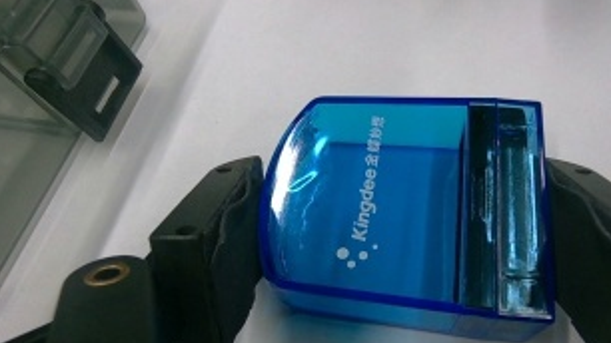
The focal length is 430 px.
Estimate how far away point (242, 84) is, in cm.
13.1
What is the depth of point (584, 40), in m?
0.131
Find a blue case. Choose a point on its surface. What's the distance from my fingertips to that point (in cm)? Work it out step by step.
Where the fingertips would meet: at (406, 232), depth ≈ 11.2 cm
Blue case: at (408, 216), depth ≈ 8.7 cm
Ahead = object depth - fingertip depth = 8.7 - 11.2 = -2.5 cm
Right of the fingertips ≈ -0.2 cm
Down from the fingertips ≈ -0.5 cm
Distance = √(ahead² + right² + down²) = √((-2.5)² + (-0.2)² + (-0.5)²) = 2.6 cm
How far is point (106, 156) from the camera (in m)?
0.121
